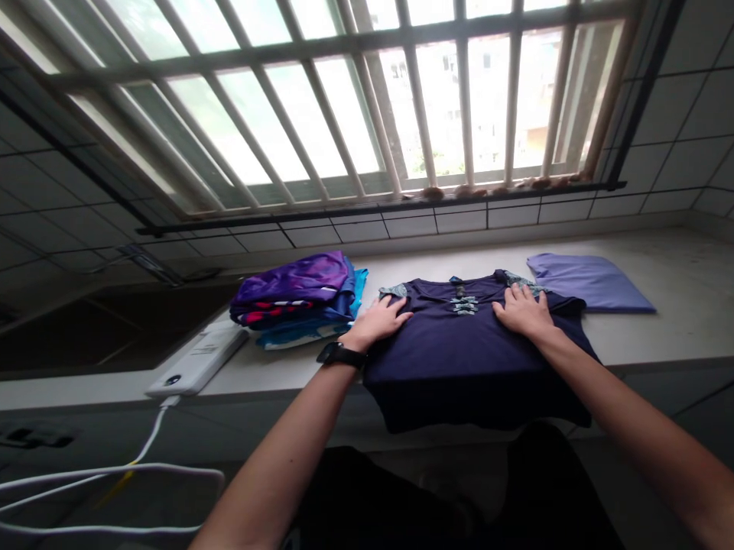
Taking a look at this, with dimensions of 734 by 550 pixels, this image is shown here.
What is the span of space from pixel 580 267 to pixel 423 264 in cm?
39.6

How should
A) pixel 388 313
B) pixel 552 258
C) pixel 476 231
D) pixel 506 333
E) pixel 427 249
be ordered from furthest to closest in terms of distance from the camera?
1. pixel 427 249
2. pixel 476 231
3. pixel 552 258
4. pixel 388 313
5. pixel 506 333

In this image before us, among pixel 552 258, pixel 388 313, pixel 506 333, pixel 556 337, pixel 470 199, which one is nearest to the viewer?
pixel 556 337

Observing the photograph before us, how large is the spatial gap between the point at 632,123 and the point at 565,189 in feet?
0.65

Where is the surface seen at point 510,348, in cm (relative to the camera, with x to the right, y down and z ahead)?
(22.0, 15.4, 32.9)

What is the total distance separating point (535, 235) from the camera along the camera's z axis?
0.64 meters

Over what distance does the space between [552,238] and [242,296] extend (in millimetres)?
817

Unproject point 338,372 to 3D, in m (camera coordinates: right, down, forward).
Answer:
(-0.034, 0.166, 0.329)

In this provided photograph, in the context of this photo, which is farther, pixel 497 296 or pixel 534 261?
pixel 534 261

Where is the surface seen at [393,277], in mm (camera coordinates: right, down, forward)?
(69, 7, 627)

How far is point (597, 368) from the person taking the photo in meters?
0.22

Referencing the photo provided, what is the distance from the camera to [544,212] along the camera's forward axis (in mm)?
583

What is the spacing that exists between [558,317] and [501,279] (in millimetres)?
169

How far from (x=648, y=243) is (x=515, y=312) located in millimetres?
558

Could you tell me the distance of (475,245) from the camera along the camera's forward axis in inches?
28.21

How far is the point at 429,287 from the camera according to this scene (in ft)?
1.75

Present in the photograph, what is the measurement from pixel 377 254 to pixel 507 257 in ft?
1.39

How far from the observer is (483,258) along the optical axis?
2.022ft

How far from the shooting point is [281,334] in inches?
19.43

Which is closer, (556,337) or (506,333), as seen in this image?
(556,337)

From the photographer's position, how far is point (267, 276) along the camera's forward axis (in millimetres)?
584

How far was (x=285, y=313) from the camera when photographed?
1.519ft

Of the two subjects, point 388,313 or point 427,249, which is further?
point 427,249
